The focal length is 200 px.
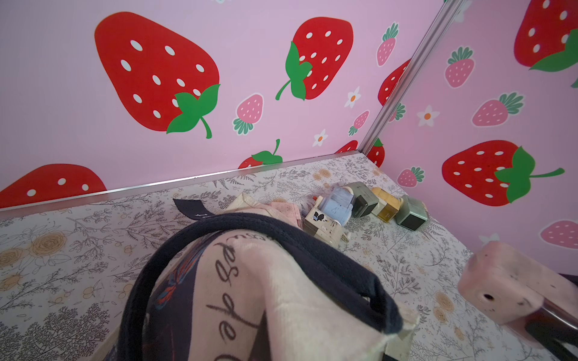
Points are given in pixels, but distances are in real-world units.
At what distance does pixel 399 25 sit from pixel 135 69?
59.3 centimetres

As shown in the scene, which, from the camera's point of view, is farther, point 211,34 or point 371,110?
point 371,110

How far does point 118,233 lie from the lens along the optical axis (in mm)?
344

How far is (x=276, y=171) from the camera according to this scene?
567mm

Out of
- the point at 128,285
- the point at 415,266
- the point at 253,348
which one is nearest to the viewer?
the point at 253,348

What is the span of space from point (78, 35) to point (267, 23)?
0.862 ft

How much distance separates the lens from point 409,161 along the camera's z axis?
715 millimetres

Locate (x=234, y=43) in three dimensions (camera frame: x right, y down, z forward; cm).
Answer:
(-8.2, -23.0, 34.3)

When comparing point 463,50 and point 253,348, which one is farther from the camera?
point 463,50

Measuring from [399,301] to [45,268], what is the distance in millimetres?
585

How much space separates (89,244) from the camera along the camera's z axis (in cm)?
32.0

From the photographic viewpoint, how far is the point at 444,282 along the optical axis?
1.490 feet

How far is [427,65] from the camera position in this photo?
0.61 meters

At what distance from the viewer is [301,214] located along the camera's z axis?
47.7cm

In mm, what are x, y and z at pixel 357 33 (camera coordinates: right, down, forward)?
(171, -329, 460)

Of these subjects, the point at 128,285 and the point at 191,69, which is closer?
the point at 128,285

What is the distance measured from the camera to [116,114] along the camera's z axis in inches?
12.64

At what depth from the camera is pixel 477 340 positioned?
15.21 inches

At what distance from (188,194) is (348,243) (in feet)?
1.20

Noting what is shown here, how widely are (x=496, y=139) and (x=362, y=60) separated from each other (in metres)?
0.40

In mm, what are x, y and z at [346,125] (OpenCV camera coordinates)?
(211, -190, 664)

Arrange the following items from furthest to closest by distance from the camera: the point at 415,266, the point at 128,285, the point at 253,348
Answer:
the point at 415,266 → the point at 128,285 → the point at 253,348

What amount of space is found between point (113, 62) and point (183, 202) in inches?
9.34
